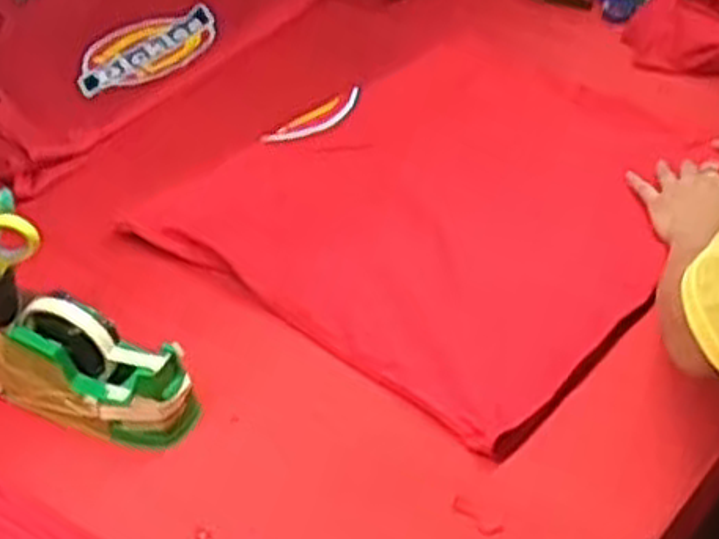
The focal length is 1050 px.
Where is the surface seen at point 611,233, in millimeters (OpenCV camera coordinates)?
(243, -35, 1009)

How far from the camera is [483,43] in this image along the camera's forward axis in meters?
1.360

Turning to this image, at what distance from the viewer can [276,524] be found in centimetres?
77.9

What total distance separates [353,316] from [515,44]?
22.58 inches

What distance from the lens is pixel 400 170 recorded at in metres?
1.102

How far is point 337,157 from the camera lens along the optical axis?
111.1 cm

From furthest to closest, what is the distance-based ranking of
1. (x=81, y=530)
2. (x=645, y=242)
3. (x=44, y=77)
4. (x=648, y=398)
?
1. (x=44, y=77)
2. (x=645, y=242)
3. (x=648, y=398)
4. (x=81, y=530)

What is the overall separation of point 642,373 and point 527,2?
26.87 inches

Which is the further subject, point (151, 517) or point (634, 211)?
point (634, 211)

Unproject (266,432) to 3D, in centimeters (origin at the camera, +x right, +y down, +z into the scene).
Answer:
(-7.4, 13.1, 83.8)

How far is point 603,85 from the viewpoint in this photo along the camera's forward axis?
4.009ft

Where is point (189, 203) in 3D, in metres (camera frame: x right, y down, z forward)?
(-0.163, -0.063, 1.028)

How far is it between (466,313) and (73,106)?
0.551m

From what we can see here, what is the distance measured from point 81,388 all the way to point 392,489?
25.6 cm

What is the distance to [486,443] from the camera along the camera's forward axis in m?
0.808

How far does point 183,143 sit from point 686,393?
0.577 meters

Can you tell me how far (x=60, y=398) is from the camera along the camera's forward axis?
2.753 feet

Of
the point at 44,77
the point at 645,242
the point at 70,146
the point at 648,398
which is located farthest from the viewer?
the point at 44,77

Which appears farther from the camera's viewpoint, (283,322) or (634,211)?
(634,211)

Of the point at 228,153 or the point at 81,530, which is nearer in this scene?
the point at 81,530

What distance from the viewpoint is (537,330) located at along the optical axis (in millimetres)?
888

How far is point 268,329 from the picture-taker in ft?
3.014

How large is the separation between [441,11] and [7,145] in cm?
57.2
